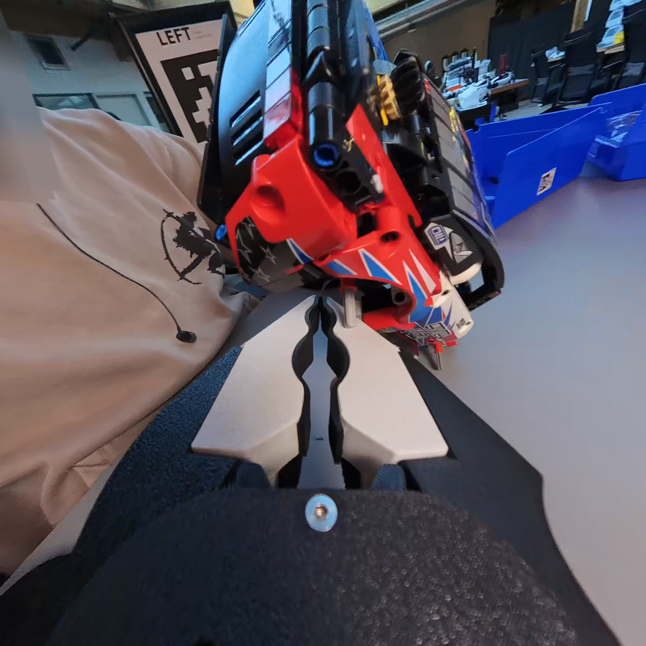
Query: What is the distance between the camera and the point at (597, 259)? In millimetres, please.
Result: 290
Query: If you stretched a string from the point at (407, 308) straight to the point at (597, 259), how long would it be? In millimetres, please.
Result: 304
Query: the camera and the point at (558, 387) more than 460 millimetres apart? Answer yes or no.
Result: No
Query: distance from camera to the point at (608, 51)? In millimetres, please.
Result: 3165
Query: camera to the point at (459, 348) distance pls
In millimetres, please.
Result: 242
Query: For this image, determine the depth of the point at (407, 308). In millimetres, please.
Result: 132
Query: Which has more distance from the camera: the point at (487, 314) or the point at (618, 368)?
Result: point at (487, 314)
